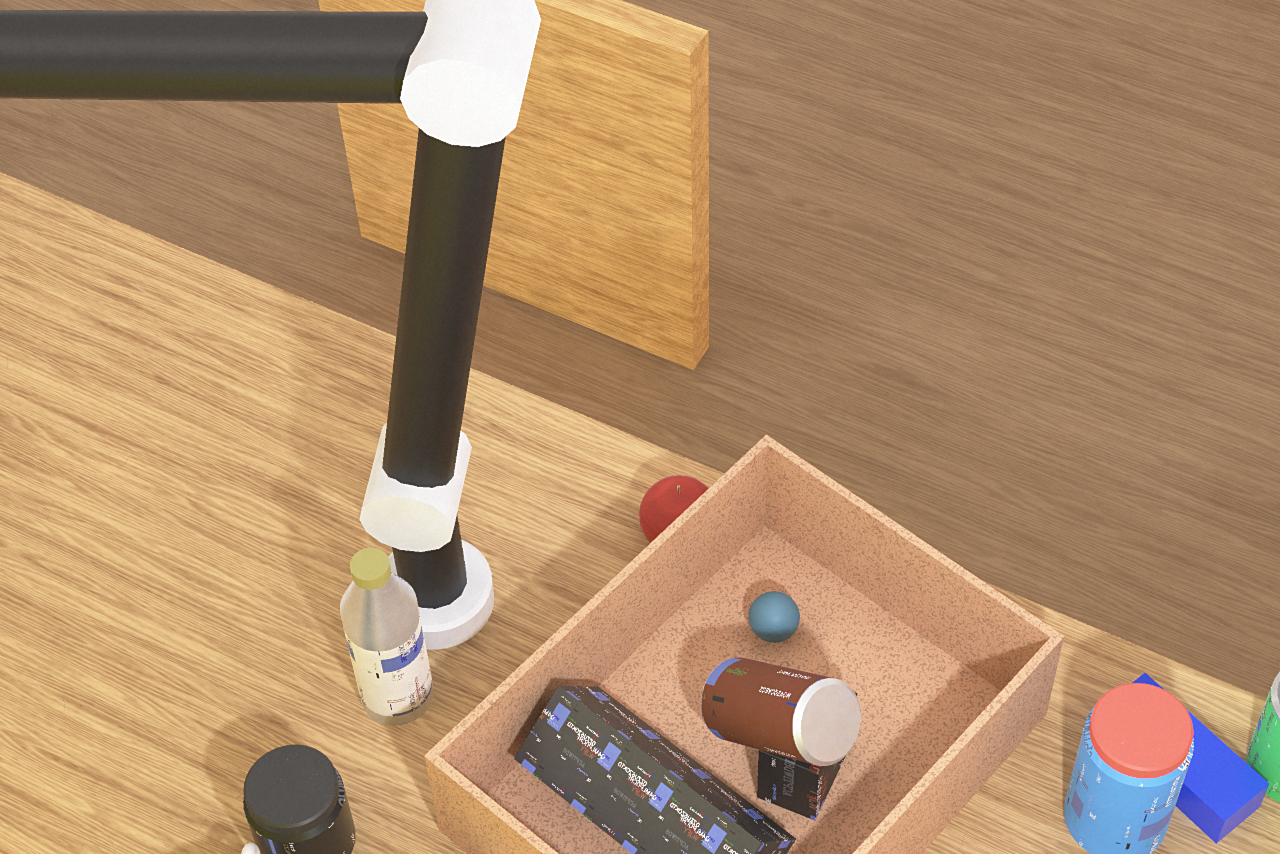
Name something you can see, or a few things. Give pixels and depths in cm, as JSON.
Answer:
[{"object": "jar", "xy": [1129, 770], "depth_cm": 166.4}]

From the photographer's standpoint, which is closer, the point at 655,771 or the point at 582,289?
the point at 655,771

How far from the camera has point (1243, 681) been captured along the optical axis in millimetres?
2904

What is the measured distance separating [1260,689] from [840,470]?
24.61 inches

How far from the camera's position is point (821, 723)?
66.55 inches

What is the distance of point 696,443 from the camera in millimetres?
3156

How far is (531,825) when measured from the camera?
1.803m

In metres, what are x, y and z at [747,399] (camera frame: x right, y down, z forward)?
(0.151, -0.039, 3.201)

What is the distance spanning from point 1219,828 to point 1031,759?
156 millimetres

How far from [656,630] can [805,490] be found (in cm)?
17.3

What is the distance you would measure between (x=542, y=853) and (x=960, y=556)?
1.466m

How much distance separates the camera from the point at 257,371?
2.095m

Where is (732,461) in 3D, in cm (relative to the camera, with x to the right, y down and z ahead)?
(12.7, 4.8, 313.6)

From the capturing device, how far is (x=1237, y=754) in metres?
1.829

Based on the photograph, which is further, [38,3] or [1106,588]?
[38,3]

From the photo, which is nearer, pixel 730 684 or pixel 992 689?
pixel 730 684

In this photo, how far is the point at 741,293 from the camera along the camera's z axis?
130.73 inches

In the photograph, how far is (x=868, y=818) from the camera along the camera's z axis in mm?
1799
